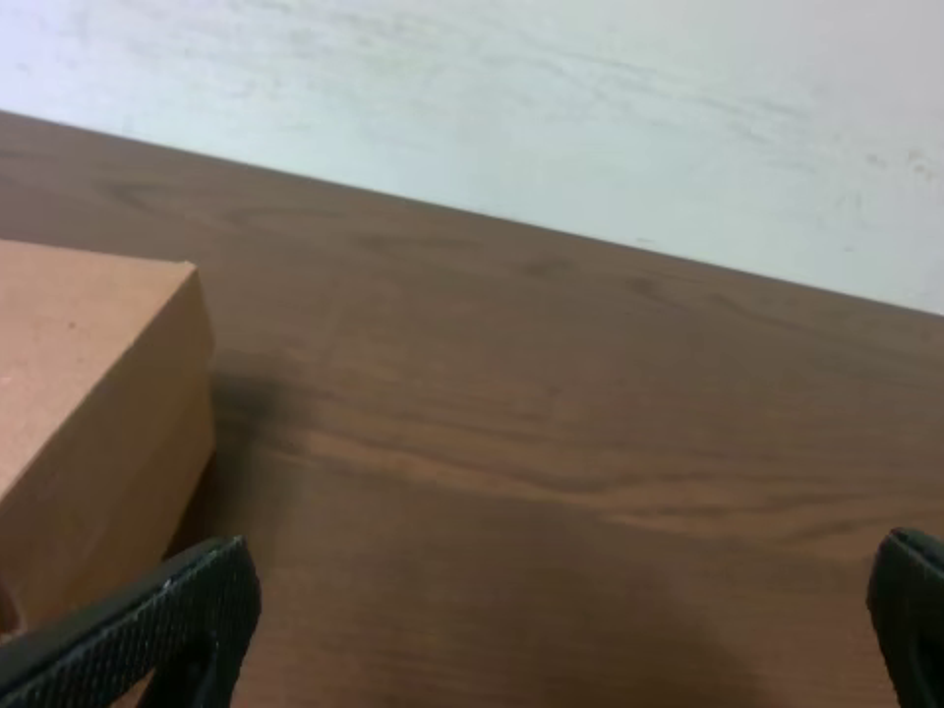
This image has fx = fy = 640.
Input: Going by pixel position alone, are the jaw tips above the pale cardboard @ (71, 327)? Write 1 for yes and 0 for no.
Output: 0
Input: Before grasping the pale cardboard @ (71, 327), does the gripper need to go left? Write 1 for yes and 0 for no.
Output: 1
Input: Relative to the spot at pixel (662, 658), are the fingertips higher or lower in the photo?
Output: higher
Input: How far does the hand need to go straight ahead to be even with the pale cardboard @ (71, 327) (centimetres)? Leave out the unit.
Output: 11.2
